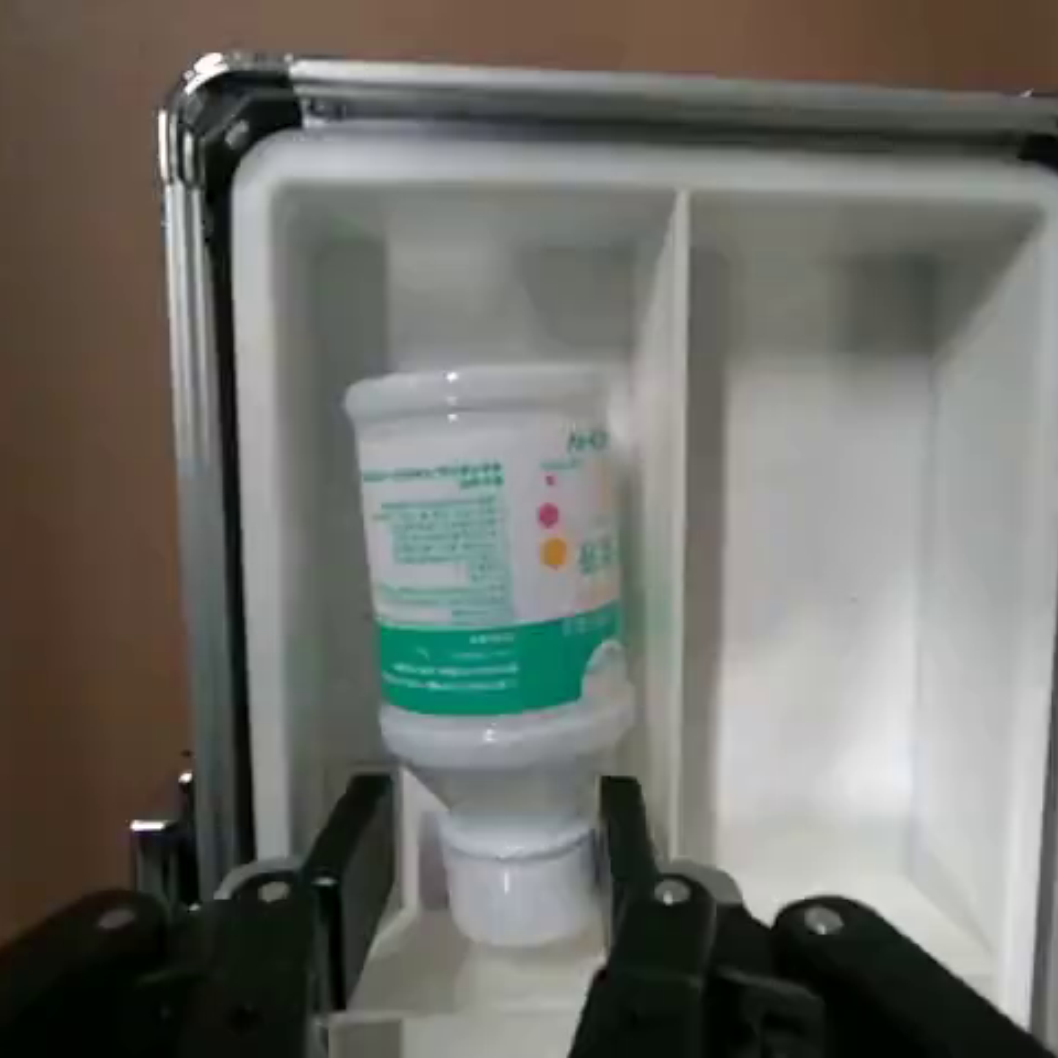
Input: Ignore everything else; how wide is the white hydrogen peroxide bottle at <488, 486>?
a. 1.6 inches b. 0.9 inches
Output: a.
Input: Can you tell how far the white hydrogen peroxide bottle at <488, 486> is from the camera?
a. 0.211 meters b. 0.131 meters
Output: b.
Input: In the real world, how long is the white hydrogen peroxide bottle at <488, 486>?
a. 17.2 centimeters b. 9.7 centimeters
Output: b.
